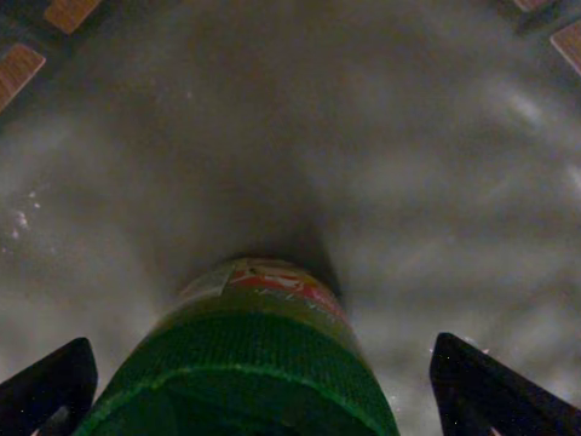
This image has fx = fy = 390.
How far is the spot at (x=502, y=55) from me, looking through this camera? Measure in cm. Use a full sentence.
From the viewpoint of this photo, the spot at (x=502, y=55) is 13.1 cm away.

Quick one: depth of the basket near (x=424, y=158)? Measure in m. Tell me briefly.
The depth of the basket near (x=424, y=158) is 0.143 m.

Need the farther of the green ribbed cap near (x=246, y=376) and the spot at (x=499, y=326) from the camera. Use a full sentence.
Between the green ribbed cap near (x=246, y=376) and the spot at (x=499, y=326), the object deeper in the scene is the spot at (x=499, y=326).

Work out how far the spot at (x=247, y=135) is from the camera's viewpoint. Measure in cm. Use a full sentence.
The estimated depth of the spot at (x=247, y=135) from the camera is 14.1 cm.

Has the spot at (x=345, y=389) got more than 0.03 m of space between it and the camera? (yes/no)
Yes.

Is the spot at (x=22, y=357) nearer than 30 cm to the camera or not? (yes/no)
Yes.

